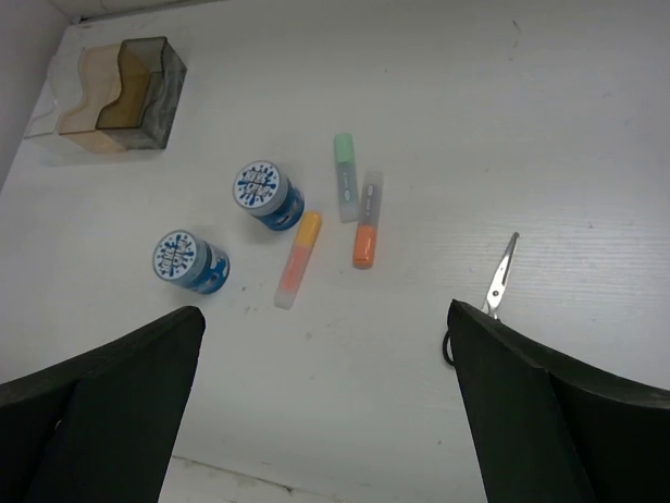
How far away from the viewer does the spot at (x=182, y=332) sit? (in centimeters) about 13.0 cm
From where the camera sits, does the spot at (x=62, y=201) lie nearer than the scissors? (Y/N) N
